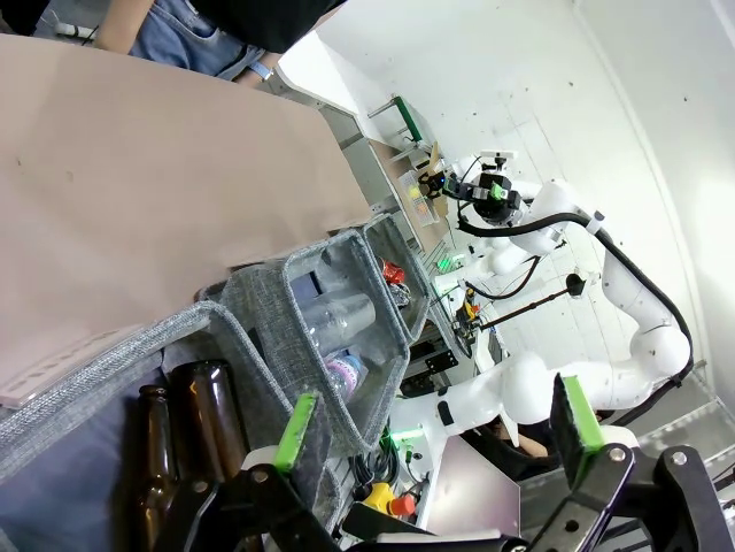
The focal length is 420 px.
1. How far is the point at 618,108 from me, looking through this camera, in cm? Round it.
About 279 cm
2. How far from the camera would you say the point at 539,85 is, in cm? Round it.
About 295 cm
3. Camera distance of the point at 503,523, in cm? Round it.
About 98 cm
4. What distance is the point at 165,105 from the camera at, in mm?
About 477 mm
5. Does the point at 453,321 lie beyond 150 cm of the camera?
Yep
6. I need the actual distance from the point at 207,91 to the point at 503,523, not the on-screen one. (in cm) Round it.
About 122 cm
